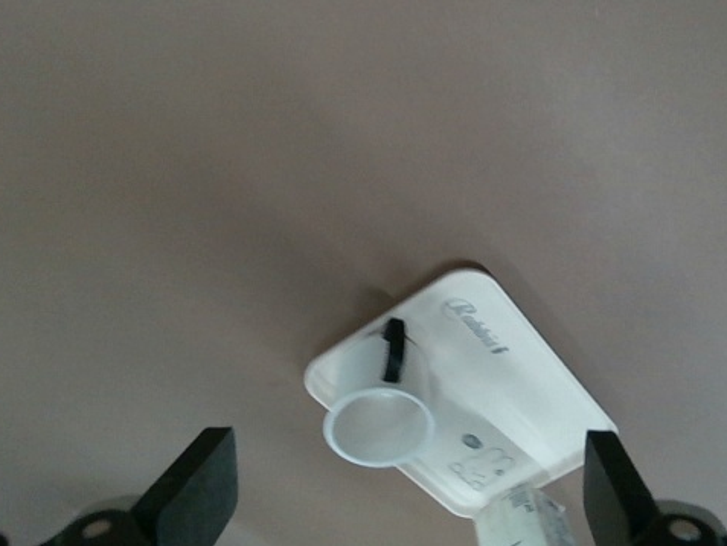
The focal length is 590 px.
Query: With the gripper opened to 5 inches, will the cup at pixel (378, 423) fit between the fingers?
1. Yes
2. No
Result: 1. Yes
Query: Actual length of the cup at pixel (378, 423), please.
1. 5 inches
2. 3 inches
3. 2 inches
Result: 1. 5 inches
